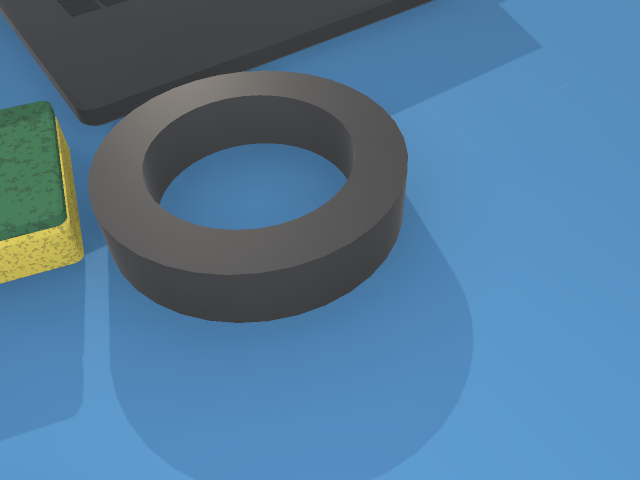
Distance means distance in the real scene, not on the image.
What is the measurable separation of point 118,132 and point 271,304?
0.310ft

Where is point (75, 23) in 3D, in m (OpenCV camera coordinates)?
(-0.128, -0.113, 0.317)

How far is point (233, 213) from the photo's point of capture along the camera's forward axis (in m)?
0.232

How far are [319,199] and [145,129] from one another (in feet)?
0.234

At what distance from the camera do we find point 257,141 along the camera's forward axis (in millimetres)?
260

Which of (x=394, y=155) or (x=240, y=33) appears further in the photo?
(x=240, y=33)

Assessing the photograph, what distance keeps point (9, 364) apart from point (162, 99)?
0.378 ft

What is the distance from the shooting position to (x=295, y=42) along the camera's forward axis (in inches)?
12.09

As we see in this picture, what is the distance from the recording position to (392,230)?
0.683 ft

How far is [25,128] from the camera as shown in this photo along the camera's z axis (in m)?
0.230

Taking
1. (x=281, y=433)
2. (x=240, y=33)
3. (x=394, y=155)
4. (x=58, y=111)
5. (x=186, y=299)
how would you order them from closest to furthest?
(x=281, y=433) < (x=186, y=299) < (x=394, y=155) < (x=58, y=111) < (x=240, y=33)

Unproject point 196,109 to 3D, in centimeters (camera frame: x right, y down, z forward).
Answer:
(-4.9, -5.2, 23.9)

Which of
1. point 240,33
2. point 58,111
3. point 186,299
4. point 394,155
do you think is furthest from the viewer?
point 240,33

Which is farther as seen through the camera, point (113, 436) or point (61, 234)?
point (61, 234)

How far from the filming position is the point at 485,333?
0.625ft

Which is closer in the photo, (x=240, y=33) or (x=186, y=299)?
(x=186, y=299)

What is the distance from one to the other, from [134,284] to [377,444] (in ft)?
0.316

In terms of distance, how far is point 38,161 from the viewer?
0.216 metres

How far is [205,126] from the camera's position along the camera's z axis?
9.71 inches

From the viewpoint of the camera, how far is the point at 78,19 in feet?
1.049

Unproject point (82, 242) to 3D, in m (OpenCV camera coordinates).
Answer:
(-0.086, 0.001, 0.220)

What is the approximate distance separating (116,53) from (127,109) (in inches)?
1.53

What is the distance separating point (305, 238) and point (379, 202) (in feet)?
0.094
